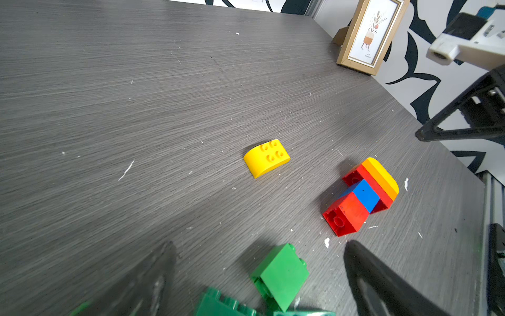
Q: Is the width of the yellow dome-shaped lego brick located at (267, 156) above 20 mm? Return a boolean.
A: True
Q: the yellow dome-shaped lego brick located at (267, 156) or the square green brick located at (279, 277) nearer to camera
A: The square green brick.
